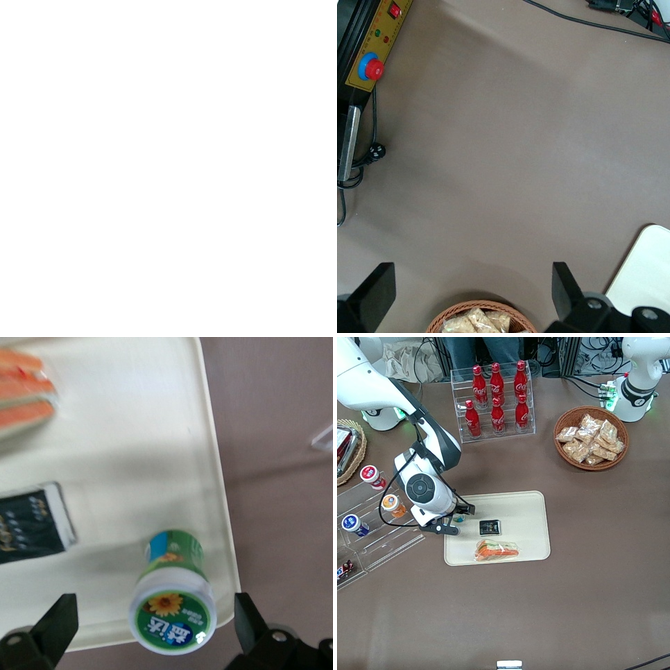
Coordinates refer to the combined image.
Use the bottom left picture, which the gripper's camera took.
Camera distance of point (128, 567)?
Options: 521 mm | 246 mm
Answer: 246 mm
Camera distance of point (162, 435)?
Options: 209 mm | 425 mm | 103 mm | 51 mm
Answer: 209 mm
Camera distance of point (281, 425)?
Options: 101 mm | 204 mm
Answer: 204 mm
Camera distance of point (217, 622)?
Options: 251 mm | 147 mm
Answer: 251 mm
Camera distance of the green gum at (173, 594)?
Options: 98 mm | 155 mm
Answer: 155 mm
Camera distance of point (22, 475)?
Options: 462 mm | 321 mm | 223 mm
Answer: 223 mm
